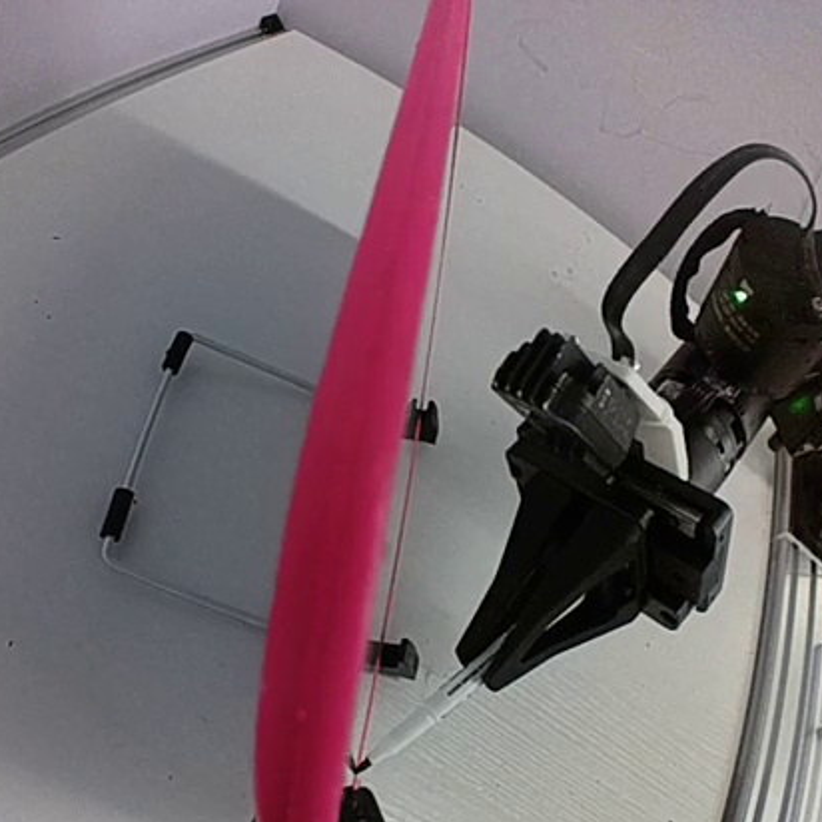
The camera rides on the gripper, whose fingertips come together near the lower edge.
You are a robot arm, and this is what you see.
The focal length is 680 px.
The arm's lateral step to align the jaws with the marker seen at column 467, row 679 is 5.4 centimeters to the right.
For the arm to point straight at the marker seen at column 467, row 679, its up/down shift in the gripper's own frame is 9.2 centimeters down.
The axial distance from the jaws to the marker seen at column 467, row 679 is 12.6 centimeters.
